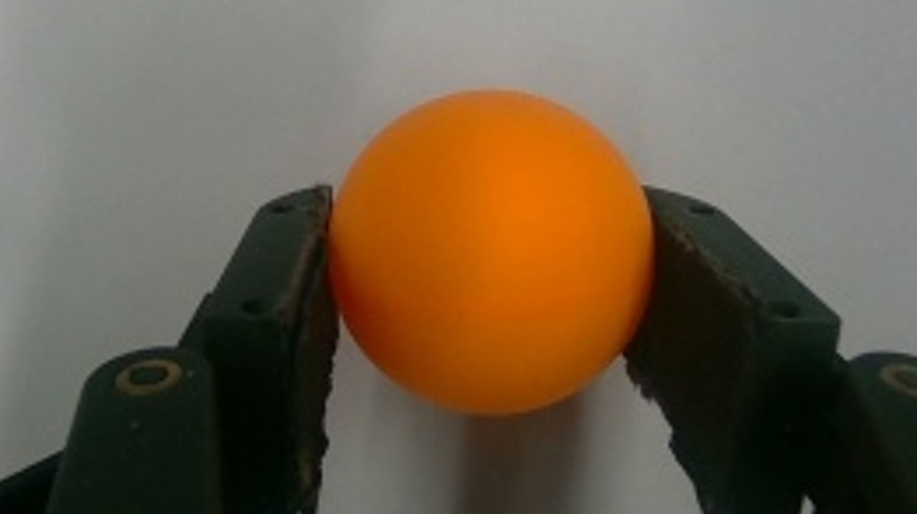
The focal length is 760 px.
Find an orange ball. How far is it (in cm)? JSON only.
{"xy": [491, 225], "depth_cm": 7.3}
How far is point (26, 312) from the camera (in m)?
0.138
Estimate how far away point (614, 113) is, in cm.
13.6
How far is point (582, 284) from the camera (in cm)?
7.4
